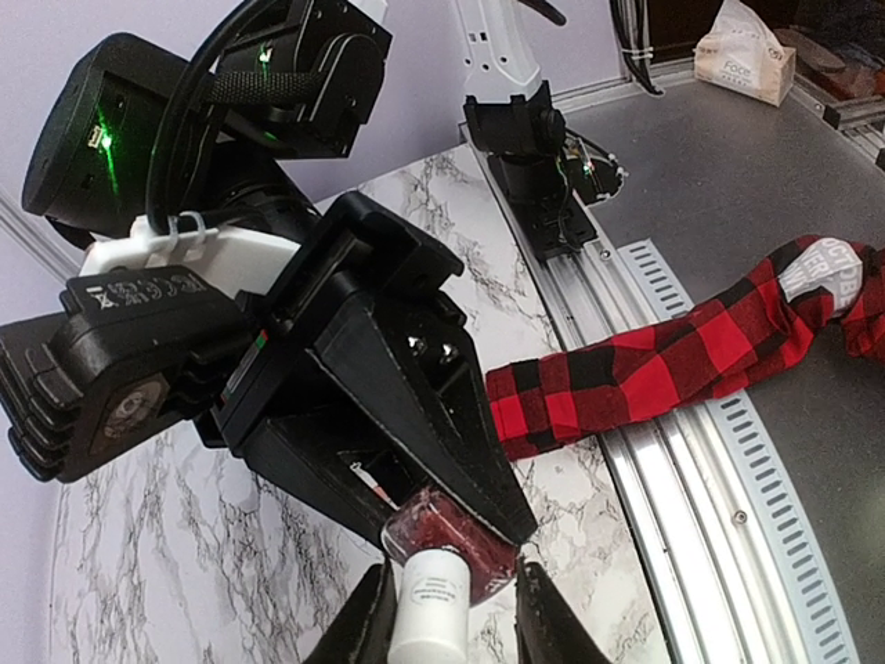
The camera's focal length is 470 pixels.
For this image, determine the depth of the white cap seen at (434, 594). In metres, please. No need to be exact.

0.09 m

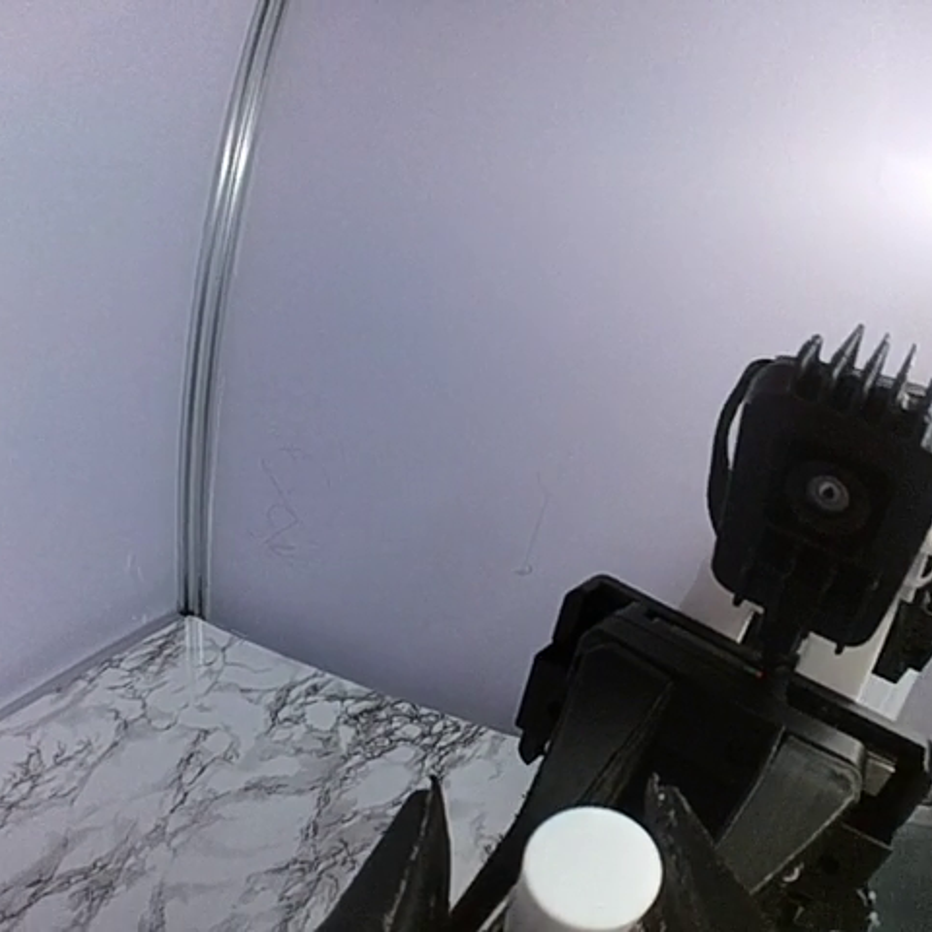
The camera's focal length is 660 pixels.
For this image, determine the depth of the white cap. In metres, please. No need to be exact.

0.07 m

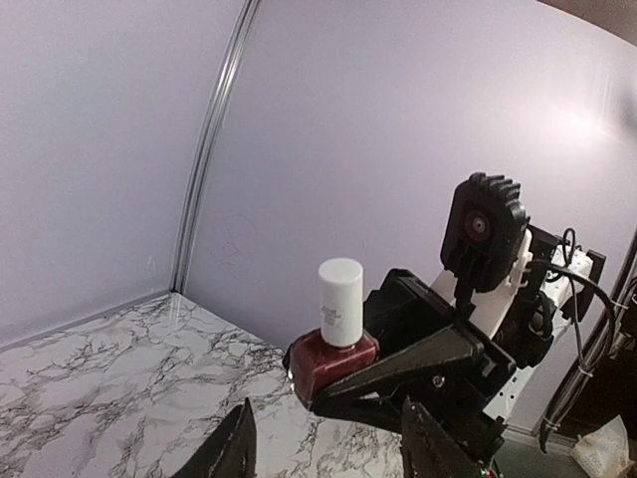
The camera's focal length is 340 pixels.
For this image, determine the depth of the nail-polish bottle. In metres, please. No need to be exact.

0.13 m

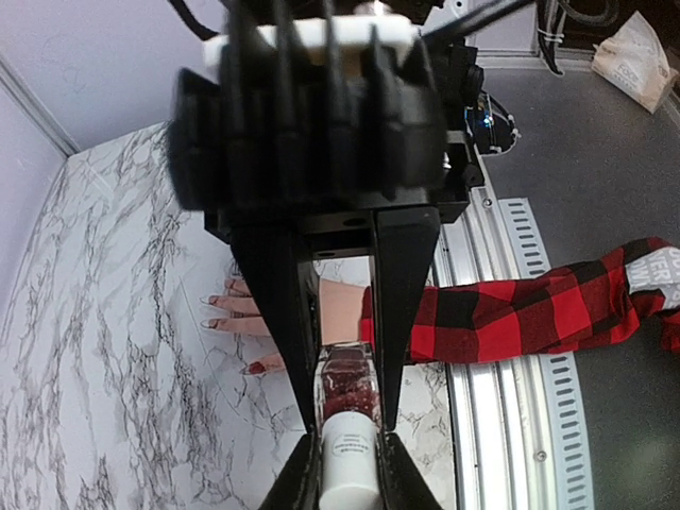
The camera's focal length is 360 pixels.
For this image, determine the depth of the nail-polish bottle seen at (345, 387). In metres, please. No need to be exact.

0.10 m

